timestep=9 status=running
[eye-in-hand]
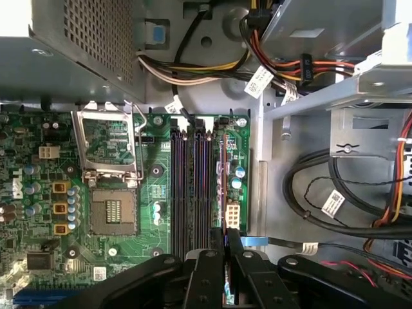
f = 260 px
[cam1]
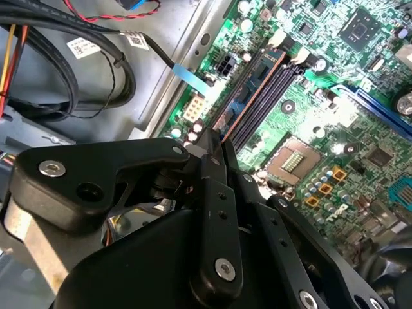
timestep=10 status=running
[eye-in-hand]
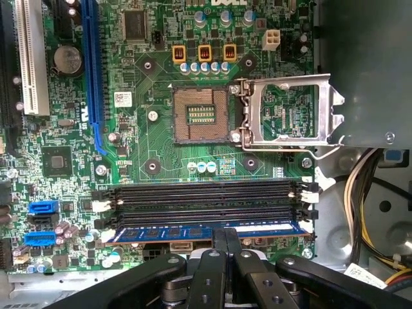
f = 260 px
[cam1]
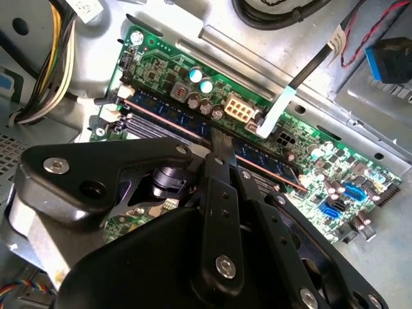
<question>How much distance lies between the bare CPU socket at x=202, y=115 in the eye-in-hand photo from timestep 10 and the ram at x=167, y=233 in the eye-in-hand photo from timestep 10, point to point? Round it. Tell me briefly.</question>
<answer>Somewhere around 9 cm.</answer>
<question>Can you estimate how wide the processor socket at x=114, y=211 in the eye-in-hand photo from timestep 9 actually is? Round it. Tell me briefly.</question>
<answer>Around 4 cm, I'd say.</answer>
